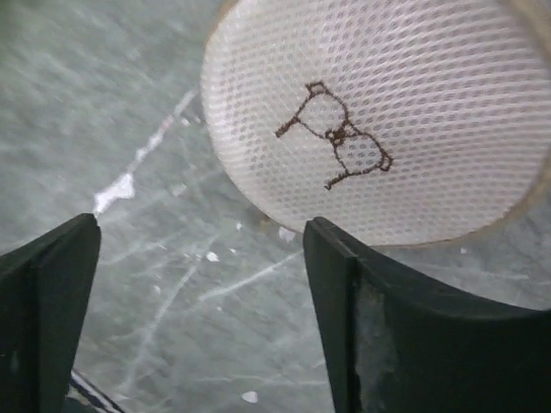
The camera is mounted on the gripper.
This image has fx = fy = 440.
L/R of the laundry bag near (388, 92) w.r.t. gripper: right
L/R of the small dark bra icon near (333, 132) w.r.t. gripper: right
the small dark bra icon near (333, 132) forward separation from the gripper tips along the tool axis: 66 millimeters
